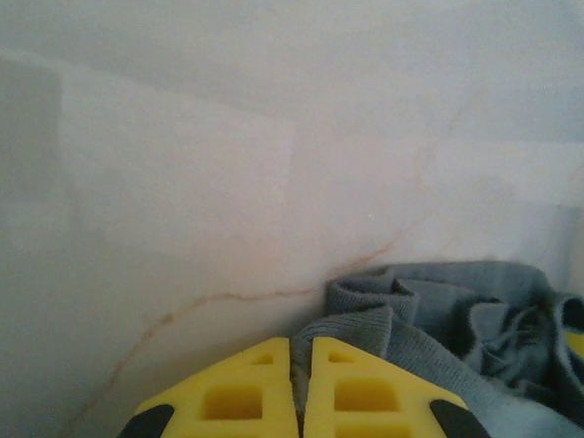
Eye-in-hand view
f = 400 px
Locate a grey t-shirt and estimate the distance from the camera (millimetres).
(446, 320), 137 mm
